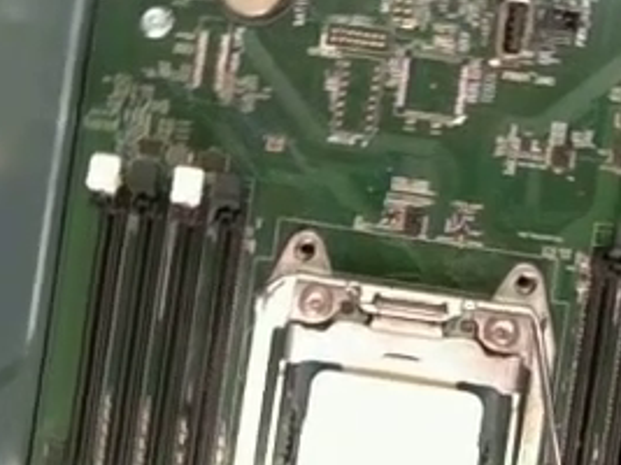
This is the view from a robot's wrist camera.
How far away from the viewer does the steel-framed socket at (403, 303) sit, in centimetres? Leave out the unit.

23

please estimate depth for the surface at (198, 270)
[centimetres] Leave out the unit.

24

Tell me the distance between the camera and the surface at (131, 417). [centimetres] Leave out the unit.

24

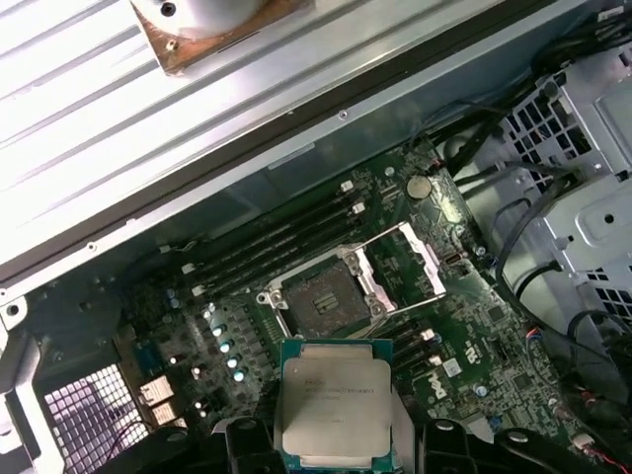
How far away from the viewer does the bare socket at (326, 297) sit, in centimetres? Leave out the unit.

33

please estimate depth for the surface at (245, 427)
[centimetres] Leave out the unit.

11

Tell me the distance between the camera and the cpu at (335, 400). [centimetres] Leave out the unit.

15

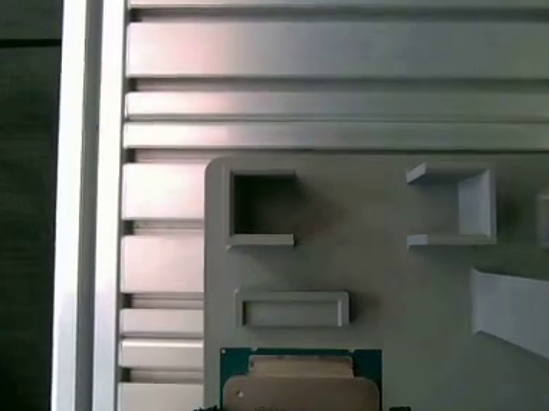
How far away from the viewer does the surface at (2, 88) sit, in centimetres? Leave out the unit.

119

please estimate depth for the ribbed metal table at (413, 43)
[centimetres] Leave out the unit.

32

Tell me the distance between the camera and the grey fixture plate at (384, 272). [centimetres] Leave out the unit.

30

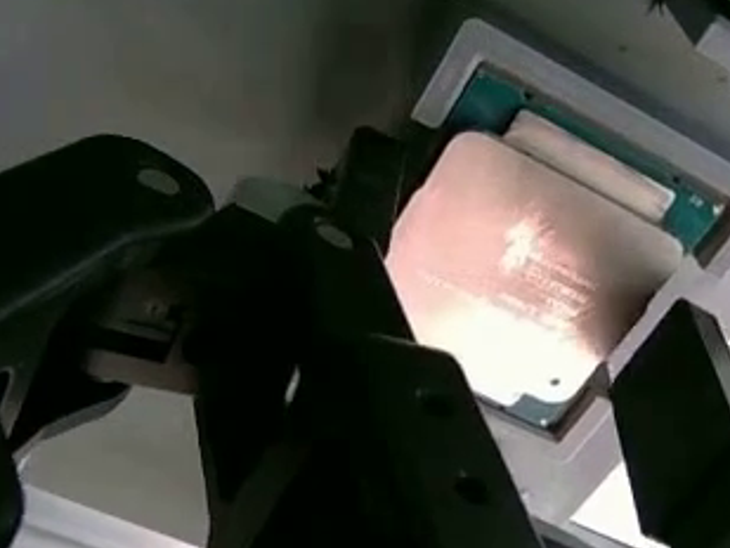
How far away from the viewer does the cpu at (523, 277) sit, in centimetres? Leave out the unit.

15

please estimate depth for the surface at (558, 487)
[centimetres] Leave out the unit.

19

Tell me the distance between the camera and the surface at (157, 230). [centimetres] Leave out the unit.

10

